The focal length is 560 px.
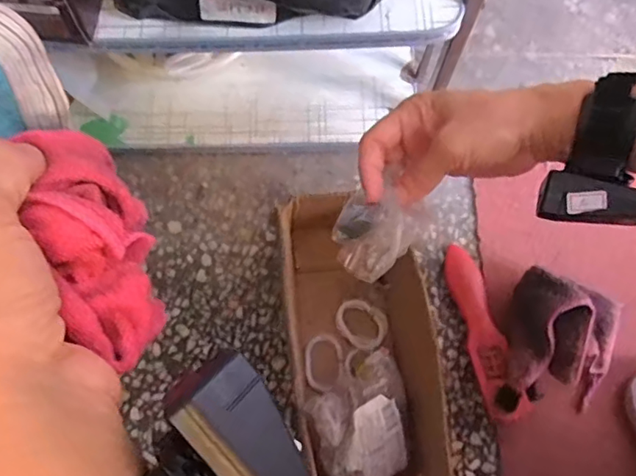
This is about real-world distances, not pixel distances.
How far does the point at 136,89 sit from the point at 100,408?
0.515 meters

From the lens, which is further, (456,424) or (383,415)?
(456,424)

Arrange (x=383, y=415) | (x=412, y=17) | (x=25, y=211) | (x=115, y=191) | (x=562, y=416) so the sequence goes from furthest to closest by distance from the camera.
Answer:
(x=562, y=416)
(x=383, y=415)
(x=412, y=17)
(x=115, y=191)
(x=25, y=211)

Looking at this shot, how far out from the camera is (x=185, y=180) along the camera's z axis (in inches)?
25.64

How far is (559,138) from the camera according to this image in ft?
1.253

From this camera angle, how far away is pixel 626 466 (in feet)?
1.855

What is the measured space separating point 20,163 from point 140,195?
0.468 metres

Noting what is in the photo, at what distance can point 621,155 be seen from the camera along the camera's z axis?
1.213 feet

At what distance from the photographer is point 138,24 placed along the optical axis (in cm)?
44.3

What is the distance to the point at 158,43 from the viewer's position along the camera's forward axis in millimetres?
443

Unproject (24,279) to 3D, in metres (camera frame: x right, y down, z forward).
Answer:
(-0.084, 0.012, 0.162)

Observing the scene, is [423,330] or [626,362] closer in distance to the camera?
[423,330]

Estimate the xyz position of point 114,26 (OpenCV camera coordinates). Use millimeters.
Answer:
(-160, -166, 441)

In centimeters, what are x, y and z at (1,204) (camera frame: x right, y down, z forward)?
(-9.9, -1.0, 17.5)

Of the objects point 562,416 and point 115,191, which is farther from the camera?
point 562,416

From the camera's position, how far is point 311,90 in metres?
0.648

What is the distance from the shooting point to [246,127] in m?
0.639

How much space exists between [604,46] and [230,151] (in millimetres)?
510

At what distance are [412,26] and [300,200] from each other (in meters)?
0.189

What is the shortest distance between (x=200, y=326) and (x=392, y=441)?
23.2cm

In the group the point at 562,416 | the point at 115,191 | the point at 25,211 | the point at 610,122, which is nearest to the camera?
the point at 25,211

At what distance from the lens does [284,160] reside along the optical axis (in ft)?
2.159

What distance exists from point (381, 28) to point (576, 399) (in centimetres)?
41.6
